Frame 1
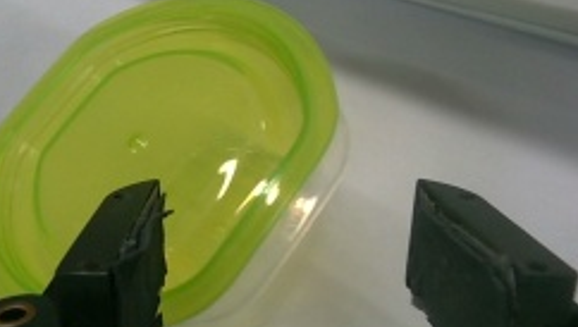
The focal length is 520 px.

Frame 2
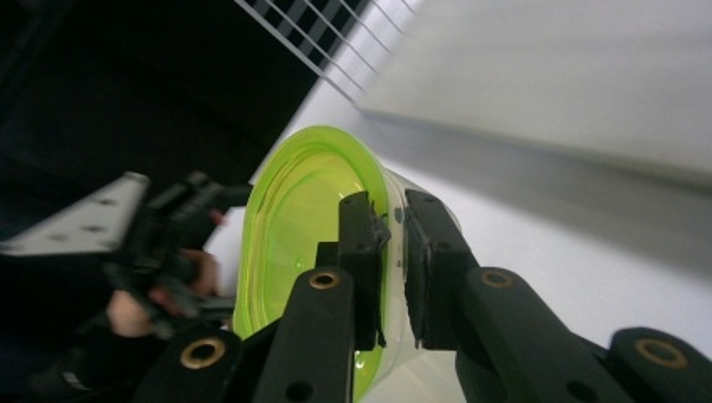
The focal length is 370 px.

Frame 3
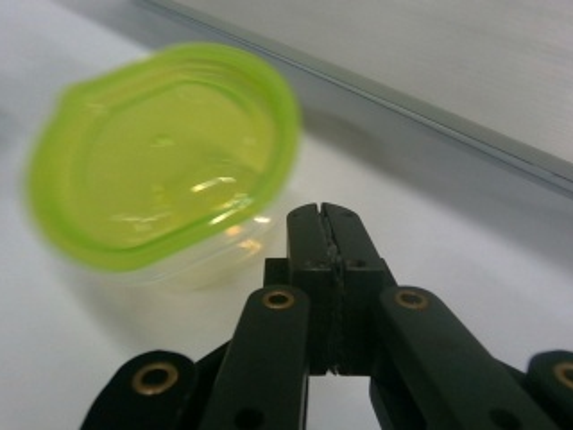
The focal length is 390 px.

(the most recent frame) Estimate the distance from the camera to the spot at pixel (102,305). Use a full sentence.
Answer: The spot at pixel (102,305) appears at a camera distance of 7.2 in.
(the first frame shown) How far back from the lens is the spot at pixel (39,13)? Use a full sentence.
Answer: The spot at pixel (39,13) lies at roughly 12.3 in from the camera.
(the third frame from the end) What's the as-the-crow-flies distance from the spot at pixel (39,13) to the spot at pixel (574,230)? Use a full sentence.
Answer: The vector from the spot at pixel (39,13) to the spot at pixel (574,230) has a length of 12.0 in.
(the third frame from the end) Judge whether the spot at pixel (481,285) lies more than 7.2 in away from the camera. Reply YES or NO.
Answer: NO
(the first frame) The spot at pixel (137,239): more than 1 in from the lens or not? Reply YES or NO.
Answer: YES
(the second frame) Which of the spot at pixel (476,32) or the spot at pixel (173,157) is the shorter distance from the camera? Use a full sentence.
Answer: Of the spot at pixel (476,32) and the spot at pixel (173,157), the one in front from the camera's view is the spot at pixel (476,32).
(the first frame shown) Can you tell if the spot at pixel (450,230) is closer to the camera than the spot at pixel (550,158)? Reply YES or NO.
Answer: YES
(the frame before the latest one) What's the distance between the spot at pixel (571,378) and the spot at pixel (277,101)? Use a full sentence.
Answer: Measured point to point, the spot at pixel (571,378) and the spot at pixel (277,101) are 50.9 in apart.
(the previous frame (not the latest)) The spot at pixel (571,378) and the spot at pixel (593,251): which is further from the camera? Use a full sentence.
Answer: Between the spot at pixel (593,251) and the spot at pixel (571,378), the one that lies farther from the camera is the spot at pixel (593,251).
